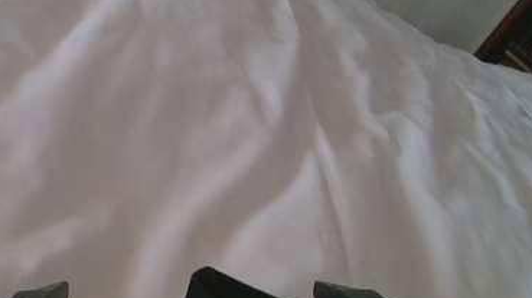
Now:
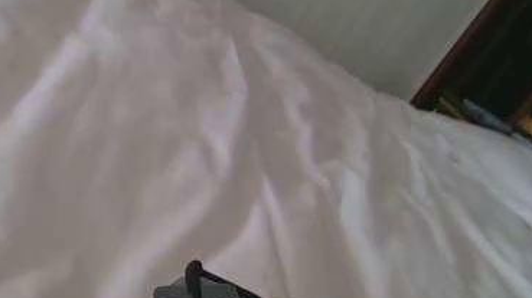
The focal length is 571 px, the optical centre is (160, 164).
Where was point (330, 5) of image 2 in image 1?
out of view
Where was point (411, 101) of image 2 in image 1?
[475, 53]
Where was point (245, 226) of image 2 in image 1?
[297, 177]
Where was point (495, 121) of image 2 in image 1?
out of view
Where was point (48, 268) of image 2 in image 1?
[85, 216]
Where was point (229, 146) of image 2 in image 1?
[281, 93]
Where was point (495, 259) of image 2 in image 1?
out of view
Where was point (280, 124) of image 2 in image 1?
[335, 73]
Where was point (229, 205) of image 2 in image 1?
[280, 154]
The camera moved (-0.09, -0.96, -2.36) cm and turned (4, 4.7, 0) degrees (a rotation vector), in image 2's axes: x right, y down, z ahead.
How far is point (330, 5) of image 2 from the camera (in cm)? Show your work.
In image 1: out of view, so can't triangulate
Depth by eye: about 317.7 cm
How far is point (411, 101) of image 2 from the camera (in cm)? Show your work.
In image 1: (475, 53)
Lens distortion: small
Without the rotation = (475, 53) rotated by (-4, -4.7, 0) degrees = (413, 97)
Disparity in y = 97 - 101 = -4 px, too small to triangulate
Depth by eye: about 340.2 cm
